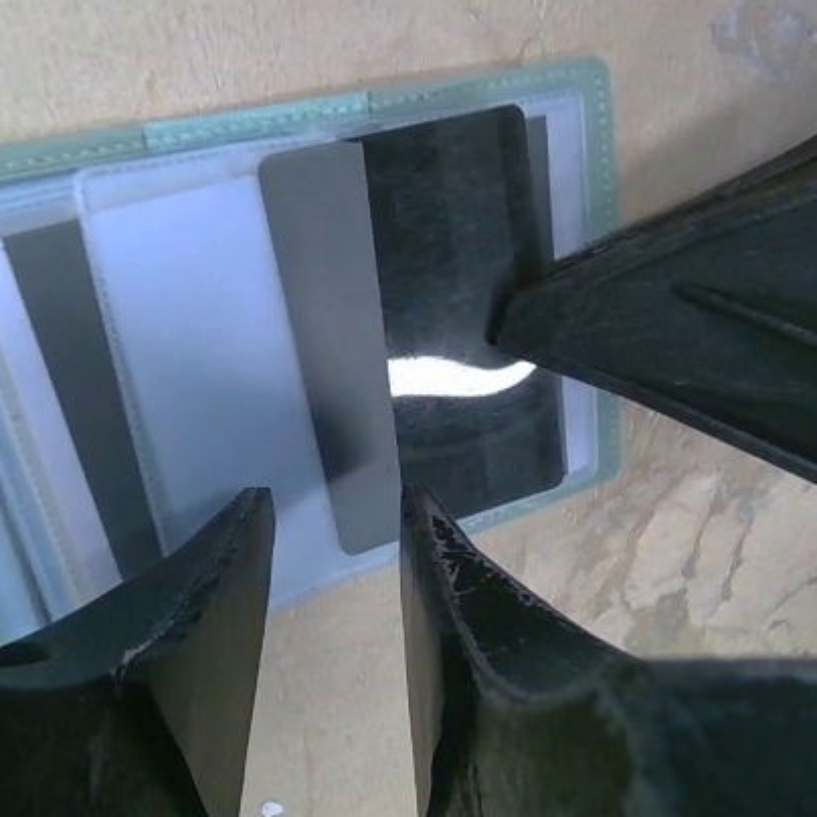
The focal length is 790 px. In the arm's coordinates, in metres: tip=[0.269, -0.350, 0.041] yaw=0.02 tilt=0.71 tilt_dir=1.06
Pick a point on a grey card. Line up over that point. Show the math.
Grey card: pixel (312, 187)
Going straight down, the gripper lands at: (294, 461)
Gap right in the image ≈ 0.004 m
Gap up in the image ≈ 0.058 m
Image right, in the arm's axes = (cos(yaw), sin(yaw)) = (cos(0.02), sin(0.02)) = (1.000, 0.020)
Image up, in the arm's axes = (-sin(yaw), cos(yaw)) = (-0.020, 1.000)
Move = gap right * image right + gap up * image up = 0.004 * (1.000, 0.020) + 0.058 * (-0.020, 1.000) = (0.003, 0.058) m
Goal = tip + move = (0.269, -0.350) + (0.003, 0.058) = (0.272, -0.292) m
Distance to move = sqrt(0.003^2 + 0.058^2) = 0.058 m
Lined up before moving (within 0.02 m)? 0.058 >= 0.02, so no
